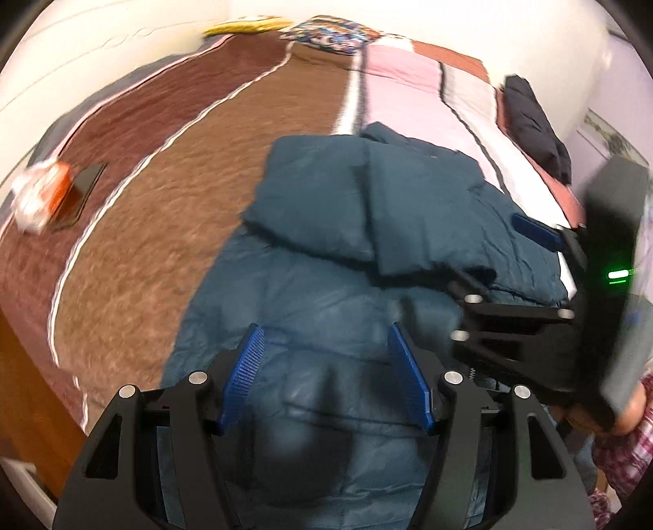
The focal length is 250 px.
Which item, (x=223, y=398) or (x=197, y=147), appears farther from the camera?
(x=197, y=147)

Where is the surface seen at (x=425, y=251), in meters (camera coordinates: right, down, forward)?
(0.089, -0.013, 0.217)

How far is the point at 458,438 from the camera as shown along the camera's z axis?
4.7 centimetres

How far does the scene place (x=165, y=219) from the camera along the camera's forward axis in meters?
0.25

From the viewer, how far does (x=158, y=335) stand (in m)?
0.19

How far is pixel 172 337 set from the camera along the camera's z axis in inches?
7.76

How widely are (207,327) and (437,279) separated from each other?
0.21 metres

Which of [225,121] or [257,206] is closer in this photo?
[257,206]

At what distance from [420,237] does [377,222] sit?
4.2cm

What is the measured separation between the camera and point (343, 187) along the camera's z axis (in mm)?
248

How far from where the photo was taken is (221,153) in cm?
32.9

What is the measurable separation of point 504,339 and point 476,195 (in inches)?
12.76

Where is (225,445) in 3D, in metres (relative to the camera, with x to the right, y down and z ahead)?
(-0.068, 0.122, 0.128)

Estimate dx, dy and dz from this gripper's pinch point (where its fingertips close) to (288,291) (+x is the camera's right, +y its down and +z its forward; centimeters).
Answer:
(-3.1, -1.4, 7.1)

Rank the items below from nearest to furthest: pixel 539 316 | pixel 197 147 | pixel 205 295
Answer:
pixel 539 316, pixel 205 295, pixel 197 147

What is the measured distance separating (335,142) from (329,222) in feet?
0.41

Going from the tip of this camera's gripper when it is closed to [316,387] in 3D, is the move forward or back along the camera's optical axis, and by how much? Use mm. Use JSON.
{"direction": "forward", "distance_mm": 32}

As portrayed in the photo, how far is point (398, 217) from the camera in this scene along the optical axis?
0.23 m

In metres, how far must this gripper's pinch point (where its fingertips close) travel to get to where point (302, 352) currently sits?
0.06

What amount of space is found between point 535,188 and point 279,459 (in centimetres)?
83.9

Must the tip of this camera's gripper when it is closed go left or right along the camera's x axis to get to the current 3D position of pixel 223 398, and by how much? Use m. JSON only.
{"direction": "left", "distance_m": 0.033}

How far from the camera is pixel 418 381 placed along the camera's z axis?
7.5cm

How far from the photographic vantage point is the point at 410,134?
0.48 m

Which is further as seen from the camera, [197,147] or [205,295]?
[197,147]

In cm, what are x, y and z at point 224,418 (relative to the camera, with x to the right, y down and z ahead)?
(-3.1, 4.6, 6.1)

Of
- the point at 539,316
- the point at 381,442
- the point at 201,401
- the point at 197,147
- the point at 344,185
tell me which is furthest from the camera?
the point at 197,147

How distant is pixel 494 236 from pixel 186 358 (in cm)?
39.8
